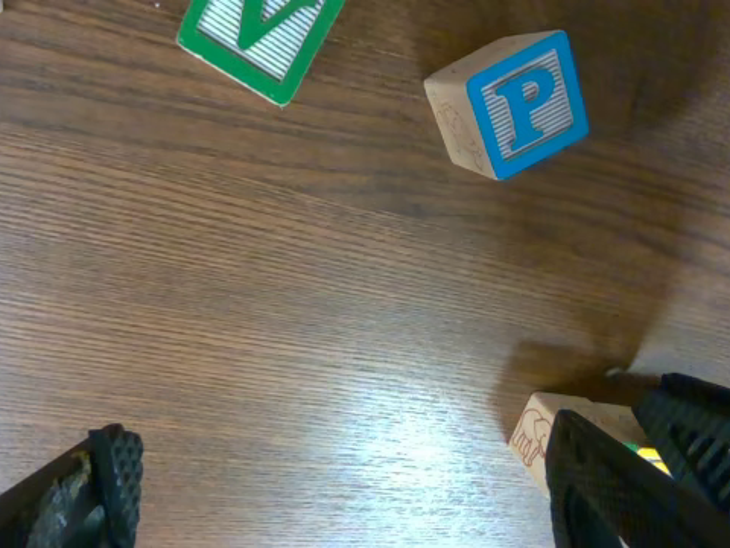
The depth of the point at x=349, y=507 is 22 cm.
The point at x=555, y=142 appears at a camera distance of 14 cm.
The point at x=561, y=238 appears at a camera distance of 19 cm.
